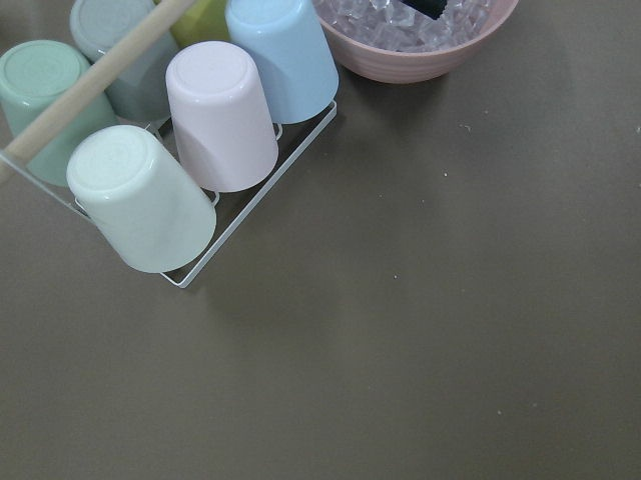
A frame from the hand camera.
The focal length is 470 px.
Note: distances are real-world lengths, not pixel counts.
how far pixel <382, 96> from pixel <560, 401>
12.5in.
Does the camera see pixel <21, 59> at a greater distance than pixel <251, 310>? Write 1 for yes and 0 for no.
0
From the camera's point of view, which is nearer: pixel <418, 422> or pixel <326, 112>?
Pixel <418, 422>.
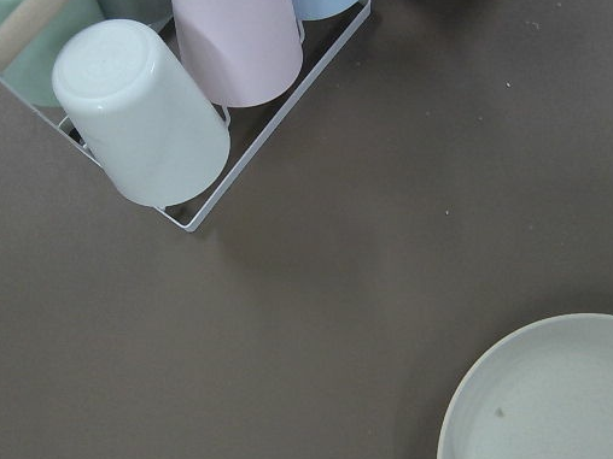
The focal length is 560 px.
how far pixel <313, 407> from pixel <402, 45>
11.0in.
